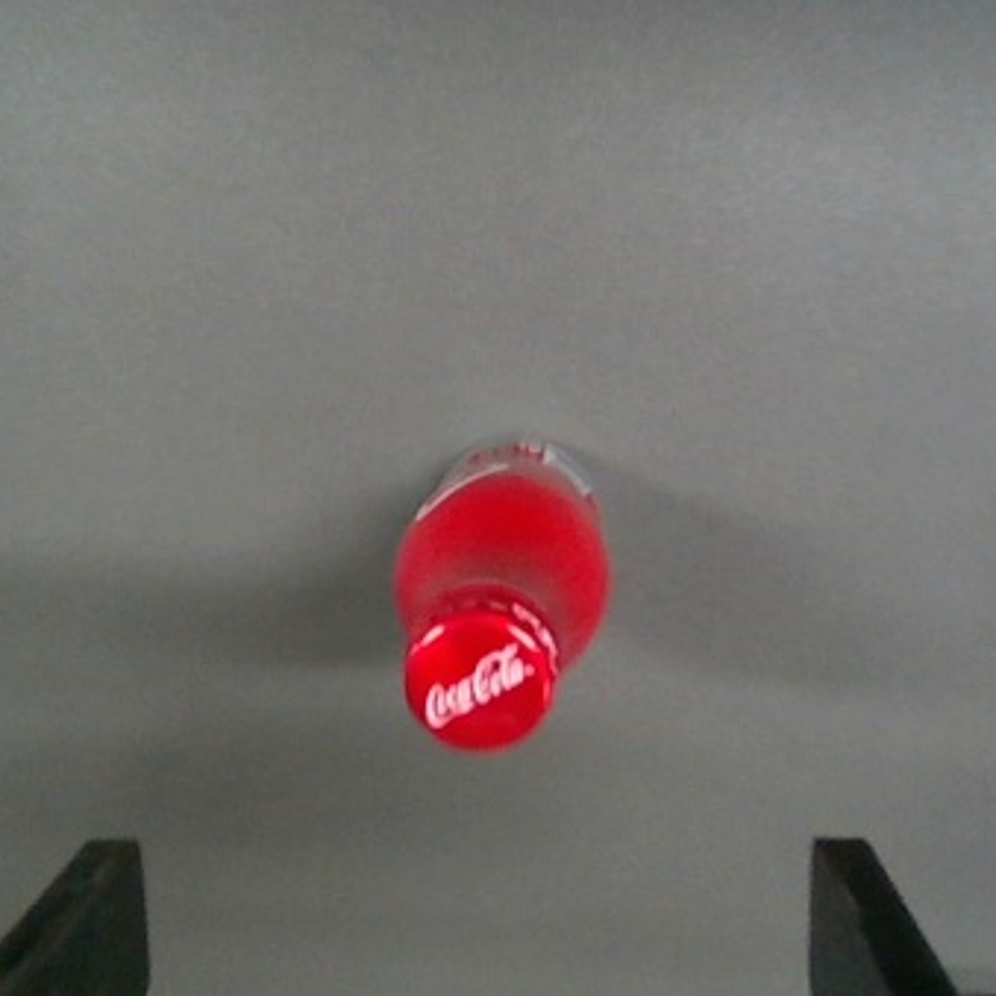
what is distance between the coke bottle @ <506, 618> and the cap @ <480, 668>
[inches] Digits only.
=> 0.4
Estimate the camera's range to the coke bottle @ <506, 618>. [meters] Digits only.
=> 0.202
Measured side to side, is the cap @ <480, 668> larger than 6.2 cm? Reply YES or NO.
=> NO
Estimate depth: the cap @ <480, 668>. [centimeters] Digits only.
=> 19.9
